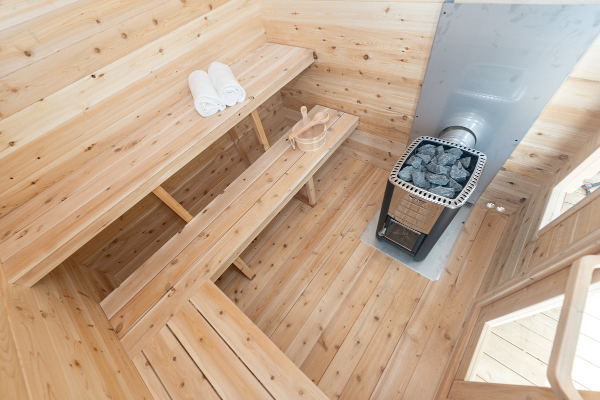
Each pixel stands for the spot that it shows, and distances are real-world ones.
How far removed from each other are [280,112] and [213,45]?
3.61 feet

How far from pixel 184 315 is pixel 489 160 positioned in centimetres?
182

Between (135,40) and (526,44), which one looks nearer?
(526,44)

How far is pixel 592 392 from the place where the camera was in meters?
0.51

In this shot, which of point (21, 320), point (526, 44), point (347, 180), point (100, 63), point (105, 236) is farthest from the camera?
point (347, 180)

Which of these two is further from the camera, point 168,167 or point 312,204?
point 312,204

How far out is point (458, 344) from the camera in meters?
1.31

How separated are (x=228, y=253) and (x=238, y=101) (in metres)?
0.90

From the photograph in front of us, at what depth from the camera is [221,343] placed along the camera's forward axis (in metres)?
1.10

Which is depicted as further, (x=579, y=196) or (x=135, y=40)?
(x=135, y=40)

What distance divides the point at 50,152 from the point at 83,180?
0.19 metres

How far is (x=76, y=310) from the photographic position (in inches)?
40.3

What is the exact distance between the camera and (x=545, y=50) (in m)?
0.99

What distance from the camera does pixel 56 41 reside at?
1.12 m

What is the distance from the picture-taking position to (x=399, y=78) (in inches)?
59.1

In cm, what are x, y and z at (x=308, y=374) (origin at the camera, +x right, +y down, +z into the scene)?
(5, 96, 139)

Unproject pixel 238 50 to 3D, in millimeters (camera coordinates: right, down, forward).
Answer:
(-448, -1085, 1828)

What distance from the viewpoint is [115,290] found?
4.23 feet

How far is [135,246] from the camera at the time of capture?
77.1 inches

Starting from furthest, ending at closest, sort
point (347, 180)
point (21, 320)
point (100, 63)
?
point (347, 180) → point (100, 63) → point (21, 320)

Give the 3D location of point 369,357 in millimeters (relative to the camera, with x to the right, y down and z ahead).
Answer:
(386, 875, 1395)

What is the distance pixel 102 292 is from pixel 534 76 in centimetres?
247

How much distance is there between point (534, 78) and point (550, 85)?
65 millimetres
